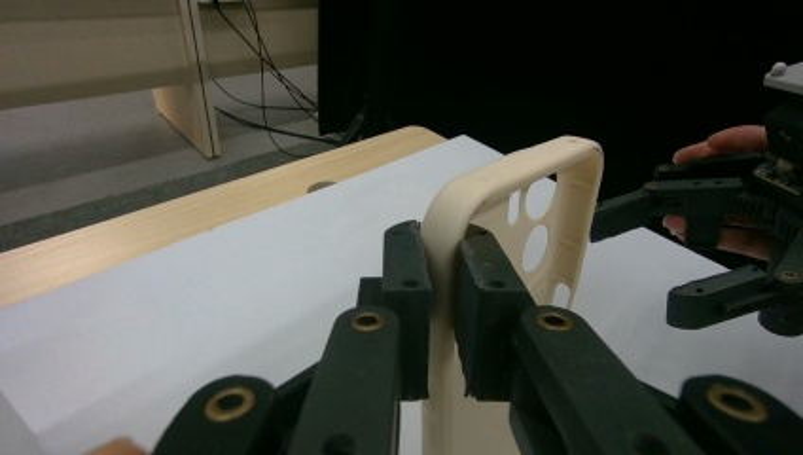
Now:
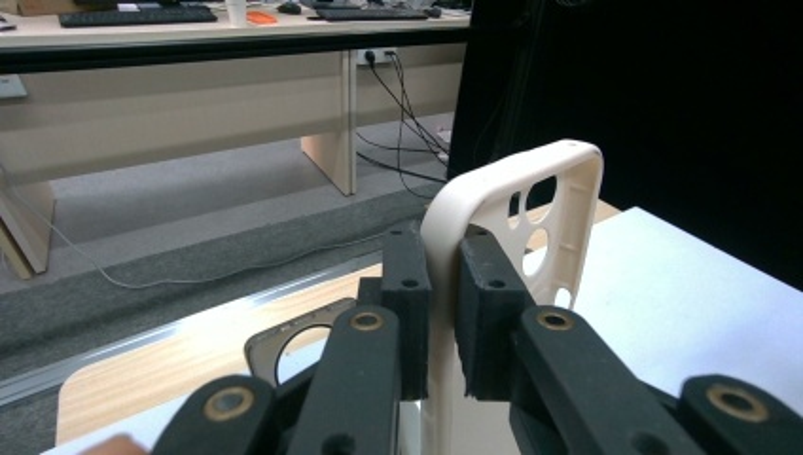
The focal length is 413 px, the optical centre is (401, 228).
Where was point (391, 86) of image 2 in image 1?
[244, 31]
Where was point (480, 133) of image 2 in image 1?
[347, 83]
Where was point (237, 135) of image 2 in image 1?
[47, 87]
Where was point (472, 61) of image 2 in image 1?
[328, 0]
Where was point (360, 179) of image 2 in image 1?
[226, 140]
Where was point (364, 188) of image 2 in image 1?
[231, 150]
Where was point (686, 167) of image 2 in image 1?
[537, 107]
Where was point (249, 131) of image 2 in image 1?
[63, 82]
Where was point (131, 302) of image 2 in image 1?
out of view
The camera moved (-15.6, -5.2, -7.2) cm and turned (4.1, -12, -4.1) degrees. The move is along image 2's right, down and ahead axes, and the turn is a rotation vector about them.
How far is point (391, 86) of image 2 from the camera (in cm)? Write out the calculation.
Same point in image 1: (244, 31)
Lens distortion: small
With the camera's turn undone = (244, 31) rotated by (-4.1, 12, 4.1) degrees = (352, 68)
Disparity in x = 352 - 391 = -39 px
Pixels from centre = 352 - 401 = -49 px
Depth = (focal length * move right - pixels from centre * move ahead) / disparity = (413 * (-15.6) - (-49) * (-7.2)) / (-39) = (-6442.8 - 352.8) / (-39) = -6795.6 / (-39) = 174.2 cm
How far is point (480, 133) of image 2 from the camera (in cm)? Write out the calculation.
Same point in image 1: (347, 83)
Lens distortion: small
With the camera's turn undone = (347, 83) rotated by (-4.1, 12, 4.1) degrees = (443, 116)
Disparity in x = 443 - 480 = -37 px
Pixels from centre = 443 - 401 = 42 px
Depth = (focal length * move right - pixels from centre * move ahead) / disparity = (413 * (-15.6) - 42 * (-7.2)) / (-37) = (-6442.8 - (-302.4)) / (-37) = -6140.4 / (-37) = 166.0 cm
